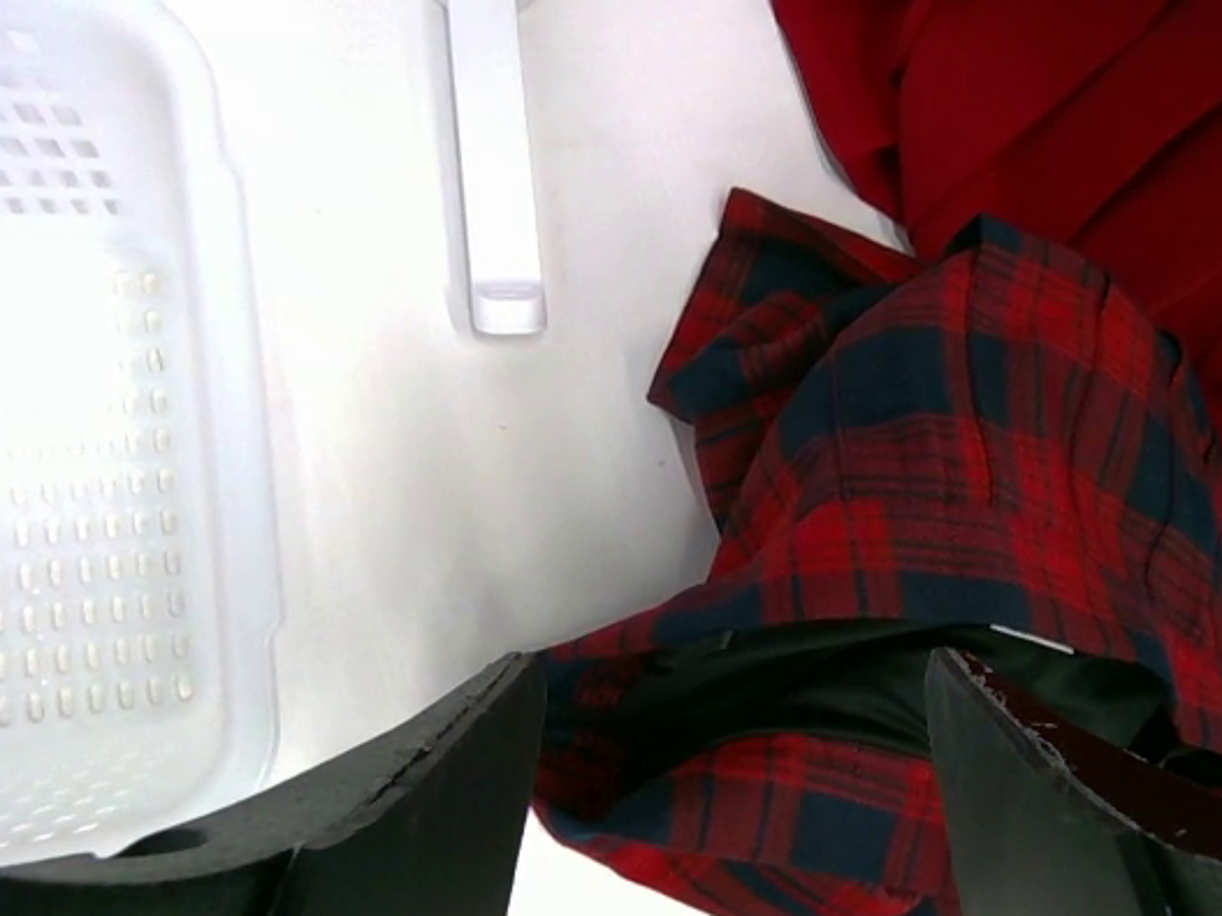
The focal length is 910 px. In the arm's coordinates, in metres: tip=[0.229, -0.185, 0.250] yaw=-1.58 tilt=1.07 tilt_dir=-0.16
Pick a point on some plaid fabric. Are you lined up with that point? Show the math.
Plaid fabric: pixel (965, 439)
Spot straight below the gripper: (600, 698)
Error right in the image ≈ 0.108 m
Error up in the image ≈ 0.082 m
Image right, in the arm's axes = (cos(yaw), sin(yaw)) = (cos(-1.58), sin(-1.58)) = (-0.009, -1.000)
Image up, in the arm's axes = (-sin(yaw), cos(yaw)) = (1.000, -0.009)
Move = error right · image right + error up · image up = 0.108 · (-0.009, -1.000) + 0.082 · (1.000, -0.009) = (0.081, -0.109) m
Goal = tip + move = (0.229, -0.185) + (0.081, -0.109) = (0.310, -0.294) m
Distance to move = √(0.081² + (-0.109)²) = 0.136 m
Lined up (within 0.02 m)? 0.136 ≥ 0.02, so no
